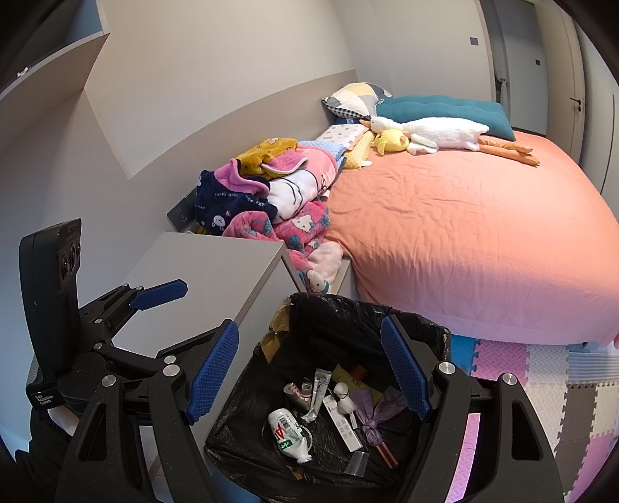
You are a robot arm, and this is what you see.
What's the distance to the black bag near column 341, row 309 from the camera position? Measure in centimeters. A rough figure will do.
44 cm
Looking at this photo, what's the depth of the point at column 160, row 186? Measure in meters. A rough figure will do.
0.63 m
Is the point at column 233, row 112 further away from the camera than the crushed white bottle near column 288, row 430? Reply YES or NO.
YES
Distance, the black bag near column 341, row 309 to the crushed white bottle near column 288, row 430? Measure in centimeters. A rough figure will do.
29 cm
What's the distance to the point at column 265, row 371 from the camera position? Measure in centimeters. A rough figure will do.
43 cm
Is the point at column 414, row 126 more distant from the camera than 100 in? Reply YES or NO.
NO
